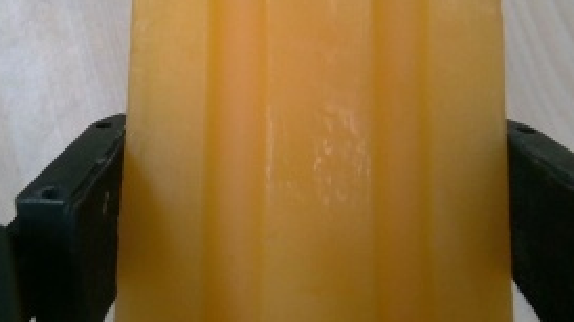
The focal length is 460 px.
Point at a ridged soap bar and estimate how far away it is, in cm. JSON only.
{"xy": [315, 205], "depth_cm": 7.3}
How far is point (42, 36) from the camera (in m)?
0.194
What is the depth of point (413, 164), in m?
0.076
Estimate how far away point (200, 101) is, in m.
0.077
